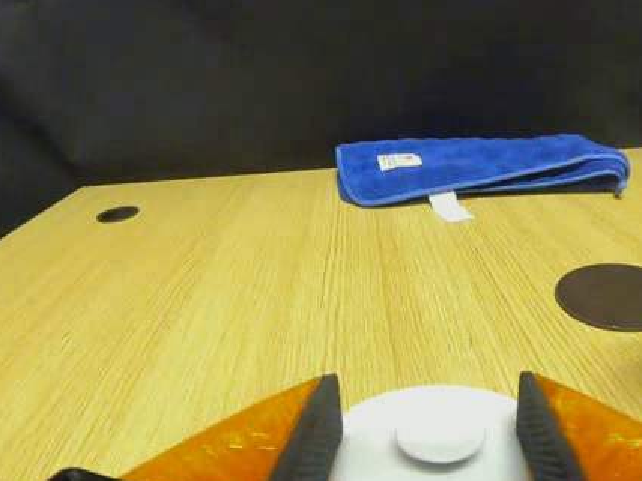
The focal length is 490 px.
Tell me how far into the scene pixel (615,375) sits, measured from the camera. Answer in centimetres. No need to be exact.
About 24 centimetres.
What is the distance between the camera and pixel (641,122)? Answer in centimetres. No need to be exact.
About 56 centimetres.
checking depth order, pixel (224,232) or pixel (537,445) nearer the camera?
Pixel (537,445).
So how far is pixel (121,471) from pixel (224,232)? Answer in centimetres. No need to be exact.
About 34 centimetres.
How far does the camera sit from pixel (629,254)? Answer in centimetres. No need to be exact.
About 35 centimetres.
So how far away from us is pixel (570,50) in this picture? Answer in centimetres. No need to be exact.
About 52 centimetres.
